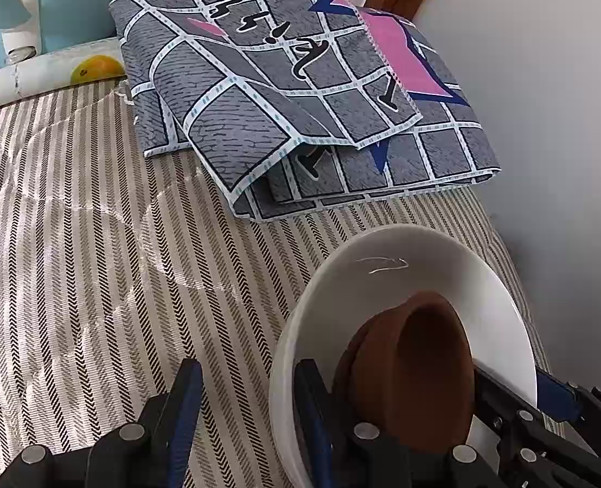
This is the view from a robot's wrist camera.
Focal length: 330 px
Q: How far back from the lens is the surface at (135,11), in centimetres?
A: 14.5
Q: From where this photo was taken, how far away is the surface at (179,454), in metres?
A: 0.067
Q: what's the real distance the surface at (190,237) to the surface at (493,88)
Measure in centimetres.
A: 40.0
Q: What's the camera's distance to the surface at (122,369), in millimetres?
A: 116
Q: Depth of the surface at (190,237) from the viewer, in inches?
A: 6.2
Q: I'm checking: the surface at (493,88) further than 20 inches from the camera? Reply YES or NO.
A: NO
